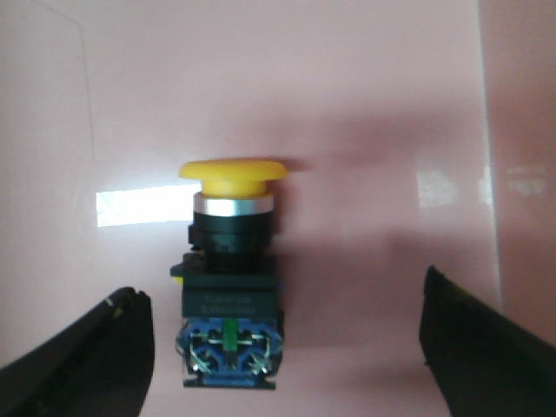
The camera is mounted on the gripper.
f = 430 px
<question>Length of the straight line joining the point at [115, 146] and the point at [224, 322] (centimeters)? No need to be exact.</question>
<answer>roughly 9 cm</answer>
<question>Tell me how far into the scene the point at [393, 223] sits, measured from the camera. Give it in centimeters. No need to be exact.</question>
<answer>roughly 18 cm</answer>
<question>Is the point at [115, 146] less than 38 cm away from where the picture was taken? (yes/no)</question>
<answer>yes</answer>
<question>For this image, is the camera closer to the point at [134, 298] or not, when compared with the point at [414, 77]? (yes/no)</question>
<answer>yes</answer>
